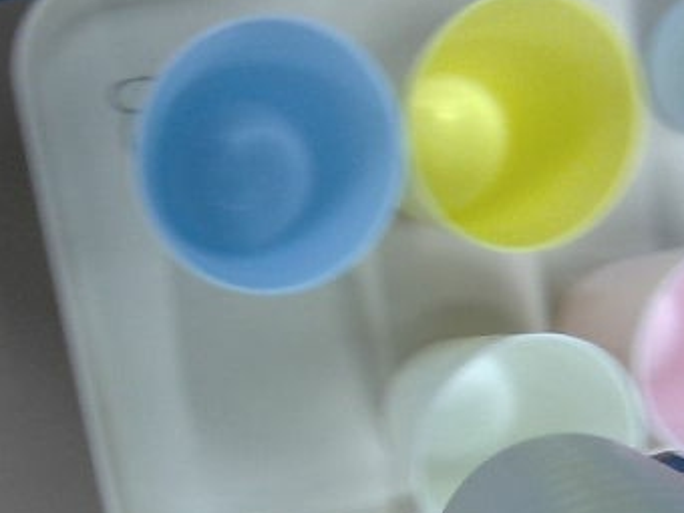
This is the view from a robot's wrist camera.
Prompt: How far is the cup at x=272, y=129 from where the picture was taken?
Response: 0.34 meters

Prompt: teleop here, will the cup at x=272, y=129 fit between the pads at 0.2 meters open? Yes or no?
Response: yes

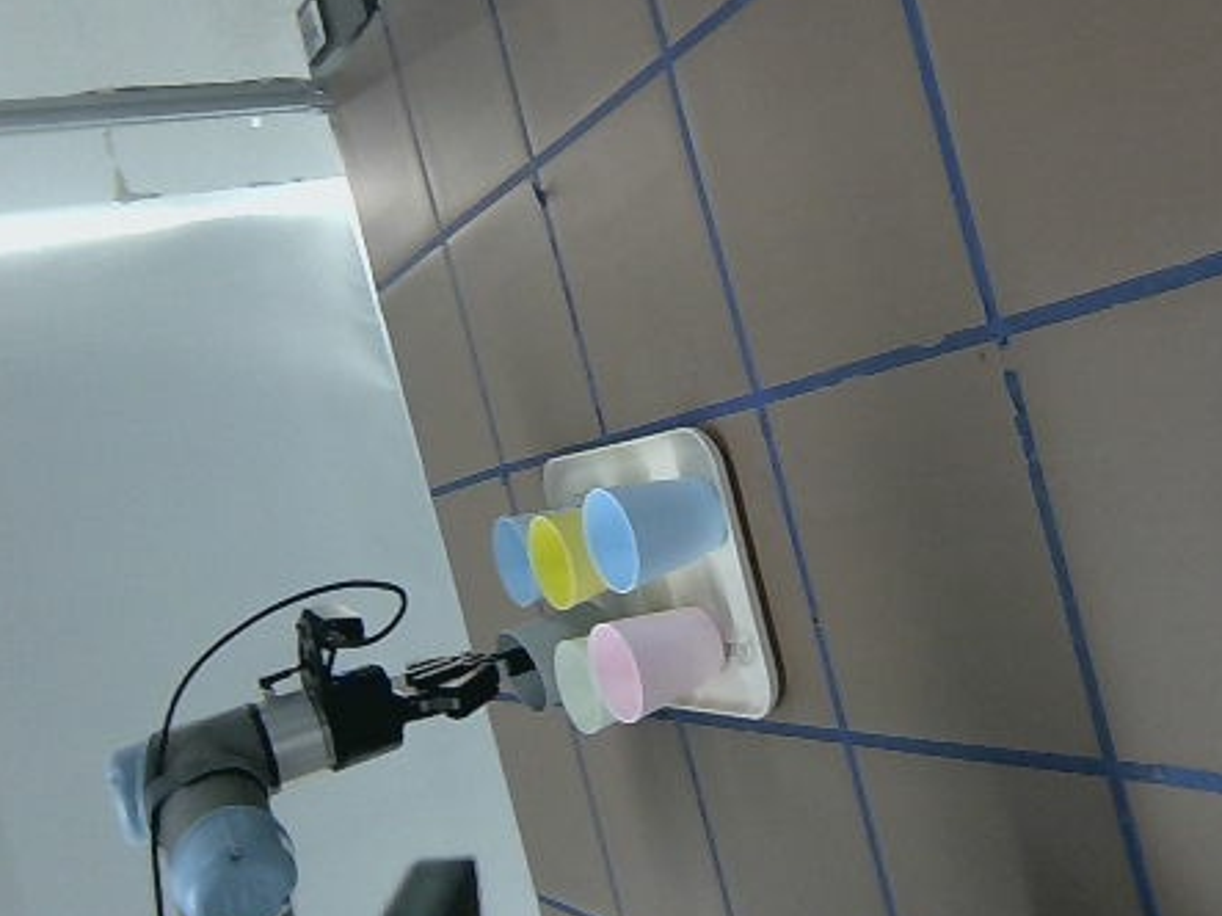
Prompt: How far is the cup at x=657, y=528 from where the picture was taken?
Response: 0.91 meters

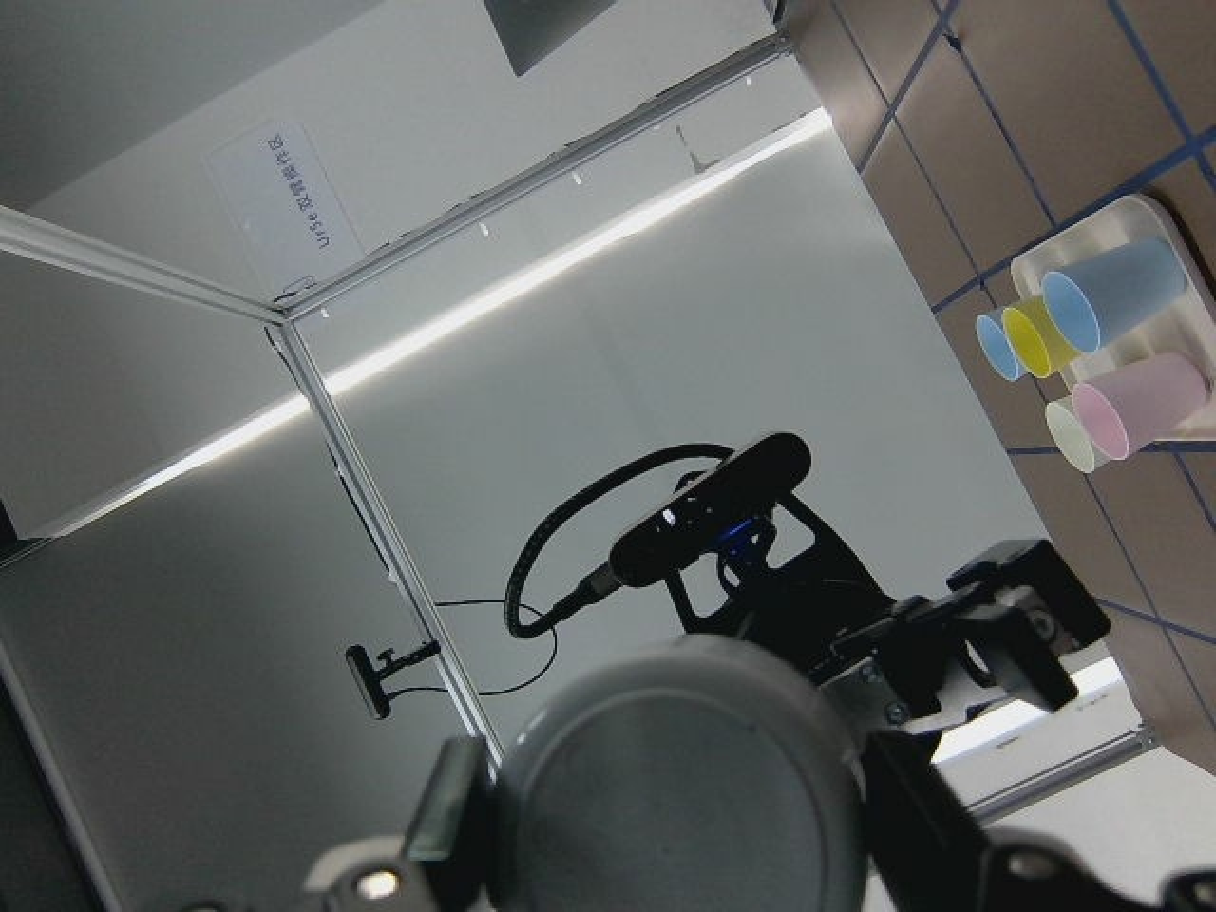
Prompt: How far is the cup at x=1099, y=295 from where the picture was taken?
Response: 0.71 meters

